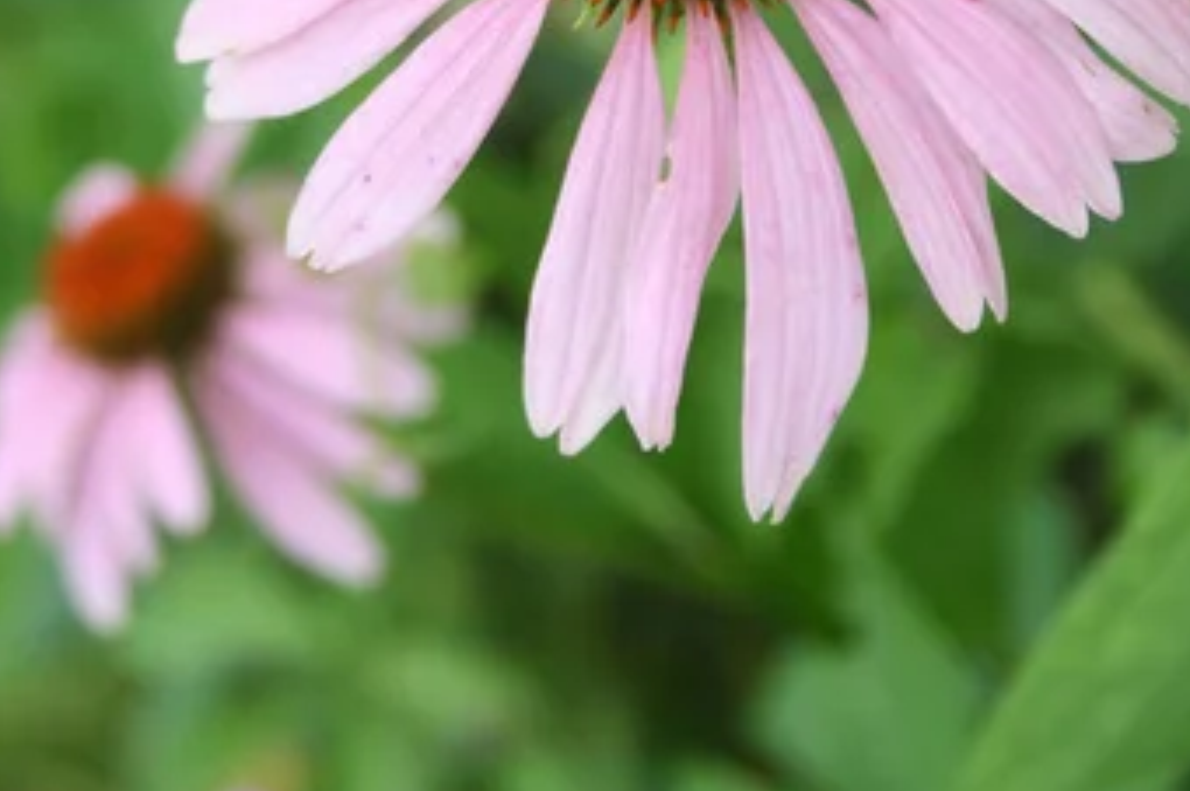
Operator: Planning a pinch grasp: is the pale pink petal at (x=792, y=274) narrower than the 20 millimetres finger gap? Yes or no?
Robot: Yes
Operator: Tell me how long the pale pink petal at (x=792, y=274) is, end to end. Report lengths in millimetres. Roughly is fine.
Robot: ~37 millimetres
